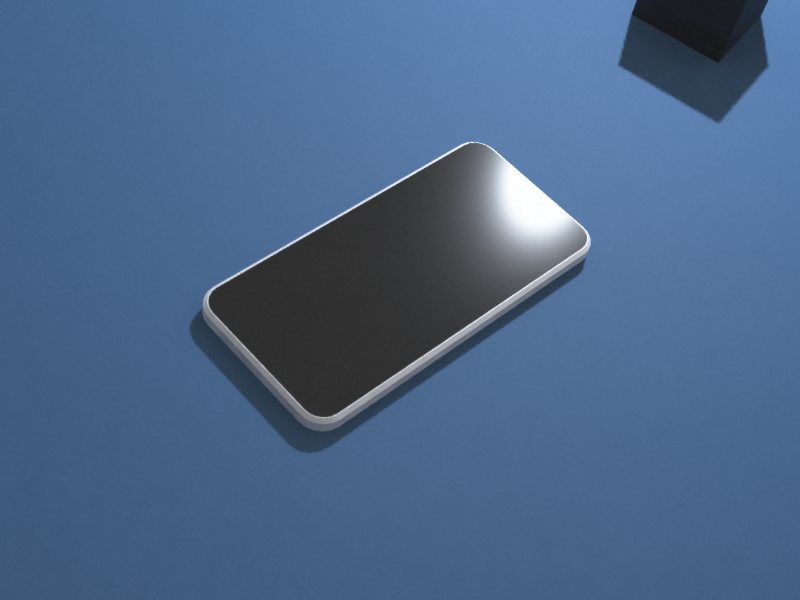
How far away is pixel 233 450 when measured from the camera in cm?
47.3

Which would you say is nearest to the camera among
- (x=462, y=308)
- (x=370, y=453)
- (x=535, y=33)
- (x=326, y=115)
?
(x=370, y=453)

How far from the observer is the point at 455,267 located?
53.1 centimetres

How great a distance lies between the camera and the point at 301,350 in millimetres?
494

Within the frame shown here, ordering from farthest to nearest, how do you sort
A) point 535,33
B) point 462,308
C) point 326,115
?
point 535,33
point 326,115
point 462,308

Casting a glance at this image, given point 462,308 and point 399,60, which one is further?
point 399,60

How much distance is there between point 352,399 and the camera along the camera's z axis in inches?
19.07

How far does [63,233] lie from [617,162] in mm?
246

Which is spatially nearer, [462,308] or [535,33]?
[462,308]

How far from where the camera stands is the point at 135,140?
0.558 meters

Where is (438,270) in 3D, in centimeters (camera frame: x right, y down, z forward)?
(1.6, -1.2, 52.8)

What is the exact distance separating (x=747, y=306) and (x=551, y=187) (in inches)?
3.88

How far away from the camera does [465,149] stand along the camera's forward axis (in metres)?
0.573

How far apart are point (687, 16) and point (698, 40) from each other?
0.013 metres

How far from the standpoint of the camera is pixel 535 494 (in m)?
0.481

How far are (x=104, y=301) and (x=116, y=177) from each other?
0.212 feet

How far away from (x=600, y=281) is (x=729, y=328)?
5.6 cm

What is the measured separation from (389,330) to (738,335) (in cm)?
14.9

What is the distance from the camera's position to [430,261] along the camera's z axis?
1.741ft

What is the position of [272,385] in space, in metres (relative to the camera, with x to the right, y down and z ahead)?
(-0.047, 0.032, 0.485)

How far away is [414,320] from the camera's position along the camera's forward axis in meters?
0.511

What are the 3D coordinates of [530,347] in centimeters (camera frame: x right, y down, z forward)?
(5.2, 1.9, 52.2)

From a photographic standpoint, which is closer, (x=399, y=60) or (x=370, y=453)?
(x=370, y=453)
